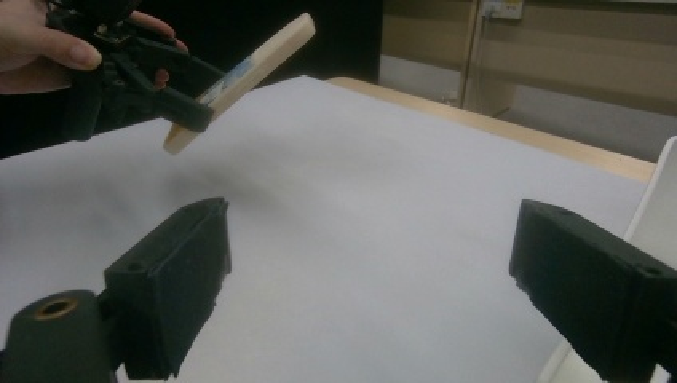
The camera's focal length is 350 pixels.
i need the depth for the case at [248, 67]
[meters]
0.28
In terms of distance to the camera, which is greater: point [495, 71] or point [5, 176]?
point [495, 71]
Identify the one closer to the camera: point [300, 59] or point [198, 26].
point [198, 26]
What is the true 3D distance from point [300, 59] to the case at [248, 67] in meters?
1.11
Need to know the nearer one: point [550, 42] or point [393, 39].
point [550, 42]
how far away is point [526, 37] from the camera in this shot
[meters]
1.48
